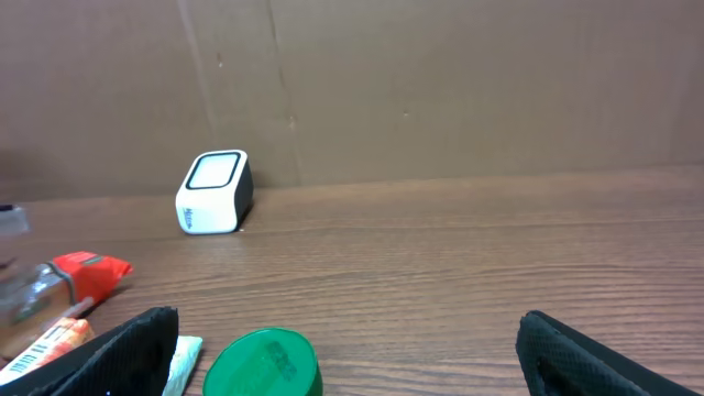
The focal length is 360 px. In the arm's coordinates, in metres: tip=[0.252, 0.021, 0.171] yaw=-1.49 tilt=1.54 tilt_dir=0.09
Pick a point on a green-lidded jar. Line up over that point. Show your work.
Green-lidded jar: pixel (265, 366)
Spot straight below the gripper: below the picture
Offset right in the picture: about -0.059 m
Offset up in the picture: about 0.071 m
Picture right, in the arm's axes = (cos(yaw), sin(yaw)) = (cos(-1.49), sin(-1.49)) = (0.081, -0.997)
Picture up, in the arm's axes = (-sin(yaw), cos(yaw)) = (0.997, 0.081)
Move = offset right * picture right + offset up * picture up = -0.059 * (0.081, -0.997) + 0.071 * (0.997, 0.081) = (0.066, 0.065) m
New position = tip + move = (0.252, 0.021) + (0.066, 0.065) = (0.318, 0.086) m
Distance to move = sqrt(0.066^2 + 0.065^2) = 0.093 m
Already lined up (within 0.02 m)? 0.093 >= 0.02, so no
